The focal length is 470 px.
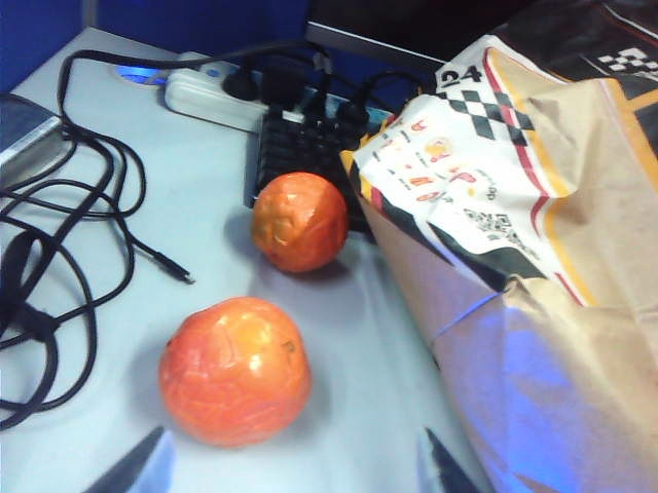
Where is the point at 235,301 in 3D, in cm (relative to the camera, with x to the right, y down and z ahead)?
(-5.3, 2.8, 24.5)

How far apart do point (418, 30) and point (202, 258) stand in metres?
0.271

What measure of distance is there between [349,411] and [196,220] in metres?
0.196

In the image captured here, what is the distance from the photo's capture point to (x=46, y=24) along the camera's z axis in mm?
463

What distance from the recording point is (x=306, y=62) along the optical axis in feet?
1.624

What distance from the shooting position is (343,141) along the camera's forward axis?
478mm

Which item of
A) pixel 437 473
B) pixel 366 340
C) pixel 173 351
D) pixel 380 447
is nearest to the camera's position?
pixel 437 473

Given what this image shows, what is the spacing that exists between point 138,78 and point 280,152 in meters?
0.210

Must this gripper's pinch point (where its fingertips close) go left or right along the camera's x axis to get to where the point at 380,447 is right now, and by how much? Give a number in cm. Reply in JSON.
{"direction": "right", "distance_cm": 3.6}

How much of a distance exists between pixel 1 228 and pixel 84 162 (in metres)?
0.096

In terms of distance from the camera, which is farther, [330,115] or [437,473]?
[330,115]

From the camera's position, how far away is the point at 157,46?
1.949 feet

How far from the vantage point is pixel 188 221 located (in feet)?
1.242

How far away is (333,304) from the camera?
1.189ft

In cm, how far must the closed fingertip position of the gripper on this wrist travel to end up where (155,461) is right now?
2.6

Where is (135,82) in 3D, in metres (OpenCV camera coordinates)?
(-0.220, -0.179, 0.510)

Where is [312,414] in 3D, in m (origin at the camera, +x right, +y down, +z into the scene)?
(-0.016, 0.103, 0.288)

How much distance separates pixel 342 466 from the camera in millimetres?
270

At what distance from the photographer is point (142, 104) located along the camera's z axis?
1.585 ft

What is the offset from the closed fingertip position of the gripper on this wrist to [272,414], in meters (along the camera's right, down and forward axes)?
(-0.022, 0.043, 0.133)

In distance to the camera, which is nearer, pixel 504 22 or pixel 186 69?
pixel 504 22

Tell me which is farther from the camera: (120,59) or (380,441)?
(120,59)

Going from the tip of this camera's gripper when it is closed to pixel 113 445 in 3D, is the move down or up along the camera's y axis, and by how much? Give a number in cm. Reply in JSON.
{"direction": "down", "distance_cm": 6.3}

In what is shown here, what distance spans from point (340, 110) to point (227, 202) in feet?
0.595

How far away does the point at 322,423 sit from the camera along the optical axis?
11.26 inches

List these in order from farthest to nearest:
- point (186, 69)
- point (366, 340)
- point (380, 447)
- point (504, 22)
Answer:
point (186, 69)
point (504, 22)
point (366, 340)
point (380, 447)

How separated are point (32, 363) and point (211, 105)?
12.38 inches
